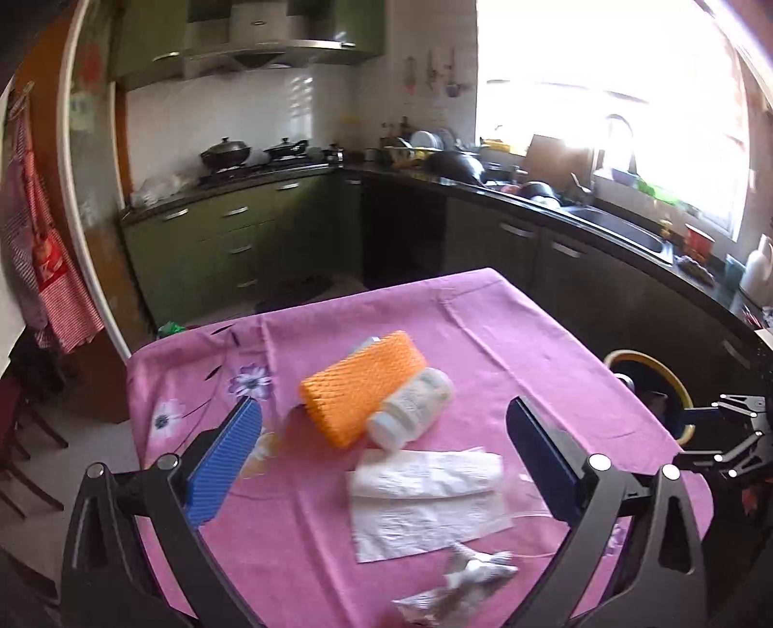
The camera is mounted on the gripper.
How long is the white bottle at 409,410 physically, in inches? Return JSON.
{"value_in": 3.6}
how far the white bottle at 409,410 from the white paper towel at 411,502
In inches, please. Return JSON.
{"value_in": 3.2}
